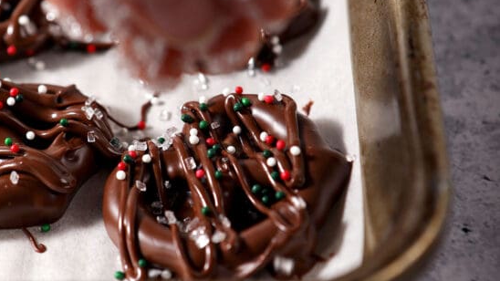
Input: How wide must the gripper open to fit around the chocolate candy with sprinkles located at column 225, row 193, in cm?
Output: Best guess: 5.0 cm.
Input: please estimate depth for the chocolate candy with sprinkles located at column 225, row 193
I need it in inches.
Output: Somewhere near 11.2 in.
